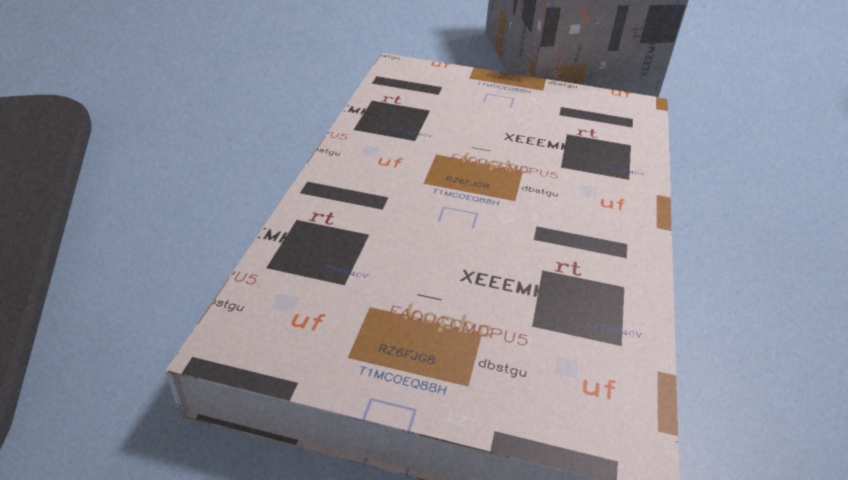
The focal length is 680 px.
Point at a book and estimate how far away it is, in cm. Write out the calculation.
Location: (459, 287)
Endpoints: (253, 242), (673, 310)
Size in the image = sqrt((673 - 253)^2 + (310 - 242)^2) = 425 px
True size: about 14.7 cm
Depth = focal length * true size / size in the image = 680 * 14.7 / 425 = 23.5 cm
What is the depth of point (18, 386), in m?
0.215
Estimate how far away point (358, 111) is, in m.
0.311
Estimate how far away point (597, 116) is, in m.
0.318
